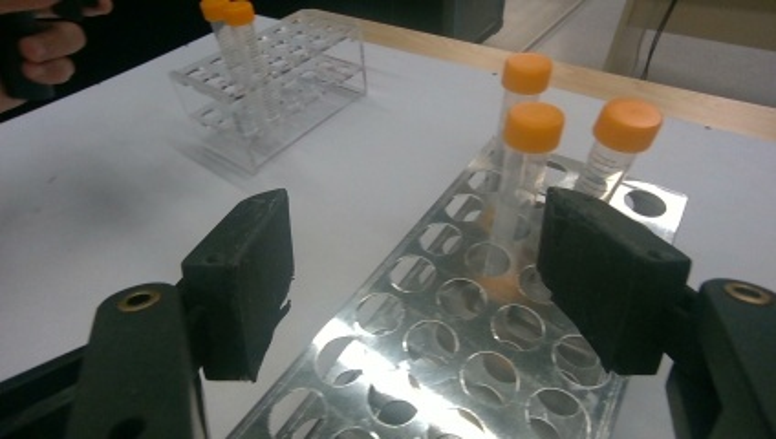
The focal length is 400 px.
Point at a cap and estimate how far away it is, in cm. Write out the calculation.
Pixel: (526, 66)
Endpoints: (502, 74), (549, 74)
Apparent size = 549 − 502 = 47 px
Physical size ≈ 2.0 cm
Distance = focal length × physical size / apparent size = 400 × 2.0 / 47 = 17.0 cm
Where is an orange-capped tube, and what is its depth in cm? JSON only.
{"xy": [628, 123], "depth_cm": 14.2}
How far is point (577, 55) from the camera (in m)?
1.95
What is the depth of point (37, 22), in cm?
24.7
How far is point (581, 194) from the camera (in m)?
0.10
